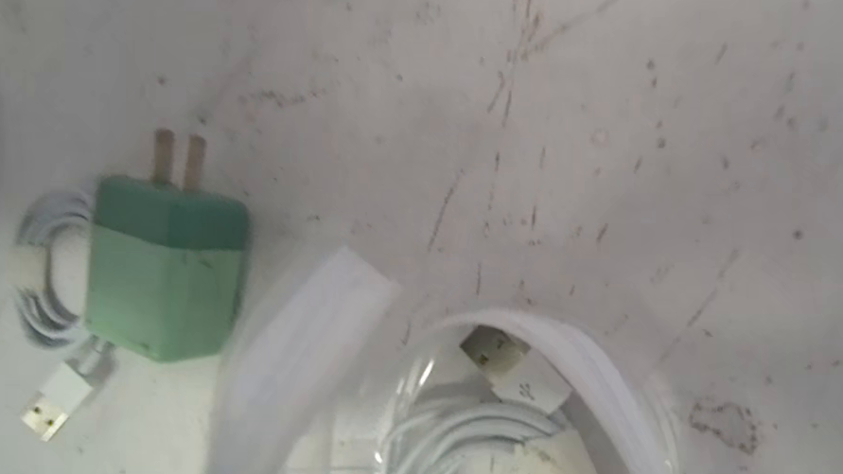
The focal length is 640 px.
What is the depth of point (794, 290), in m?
0.132
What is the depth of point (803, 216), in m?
0.132
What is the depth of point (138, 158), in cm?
22.4
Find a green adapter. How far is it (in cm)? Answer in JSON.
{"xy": [170, 235], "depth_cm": 17.8}
